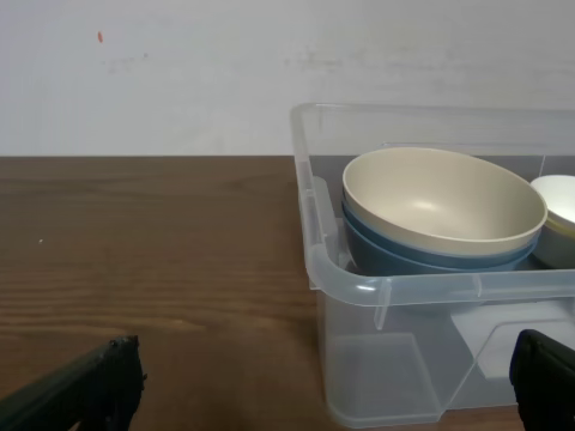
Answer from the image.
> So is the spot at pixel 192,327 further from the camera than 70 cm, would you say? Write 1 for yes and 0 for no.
0
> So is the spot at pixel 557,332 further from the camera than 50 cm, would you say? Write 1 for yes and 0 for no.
0
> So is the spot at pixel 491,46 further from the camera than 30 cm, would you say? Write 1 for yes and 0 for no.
1
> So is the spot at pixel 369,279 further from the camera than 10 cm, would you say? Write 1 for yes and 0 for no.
1
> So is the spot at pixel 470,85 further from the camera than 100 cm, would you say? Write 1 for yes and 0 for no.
0
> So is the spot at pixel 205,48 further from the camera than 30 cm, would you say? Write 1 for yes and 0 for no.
1
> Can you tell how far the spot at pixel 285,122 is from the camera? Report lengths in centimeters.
Somewhere near 59.0 cm.
